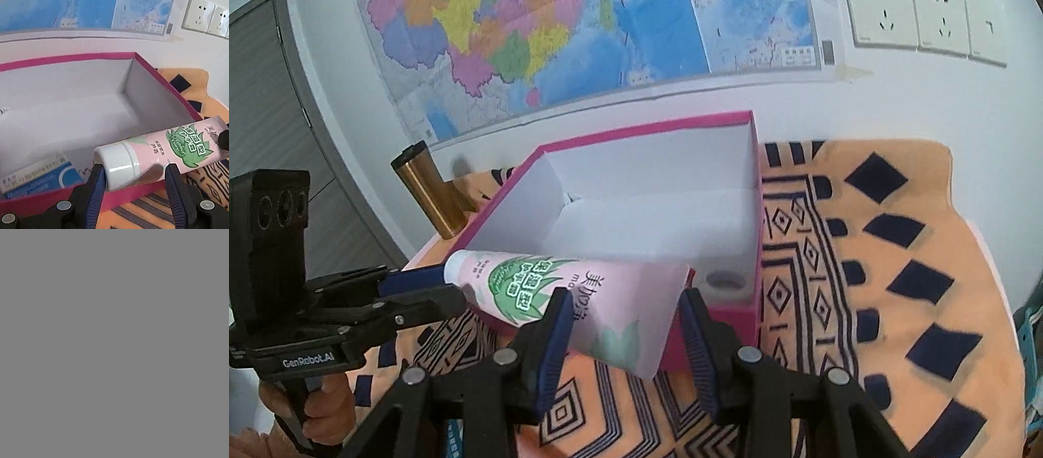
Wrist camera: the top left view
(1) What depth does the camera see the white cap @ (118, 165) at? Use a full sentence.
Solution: The camera is separated from the white cap @ (118, 165) by 0.115 m.
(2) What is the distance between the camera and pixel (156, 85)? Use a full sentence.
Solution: The depth at pixel (156, 85) is 0.337 m.
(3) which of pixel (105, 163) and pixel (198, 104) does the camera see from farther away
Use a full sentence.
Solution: In this photo, of pixel (105, 163) and pixel (198, 104), the more distant one is pixel (198, 104).
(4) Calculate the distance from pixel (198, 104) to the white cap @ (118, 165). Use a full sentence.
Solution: Taking depth into account, pixel (198, 104) and the white cap @ (118, 165) are 0.433 m apart.
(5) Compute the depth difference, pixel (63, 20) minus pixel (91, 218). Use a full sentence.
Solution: The depth of pixel (63, 20) exceeds that of pixel (91, 218) by 0.247 m.
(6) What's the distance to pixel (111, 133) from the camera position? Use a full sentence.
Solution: The camera sees pixel (111, 133) at a depth of 0.350 m.
